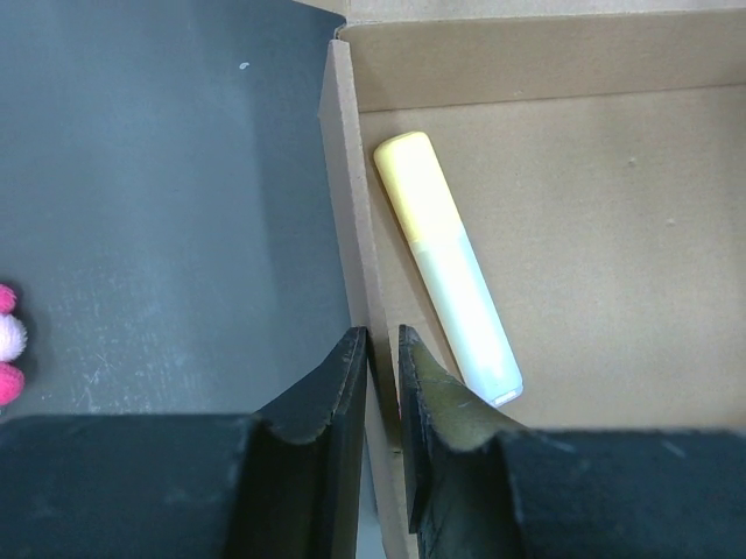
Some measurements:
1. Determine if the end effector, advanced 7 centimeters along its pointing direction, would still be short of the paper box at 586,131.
Yes
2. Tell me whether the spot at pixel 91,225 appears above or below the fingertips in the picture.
Above
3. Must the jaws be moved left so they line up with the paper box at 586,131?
No
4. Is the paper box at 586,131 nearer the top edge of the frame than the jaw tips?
Yes
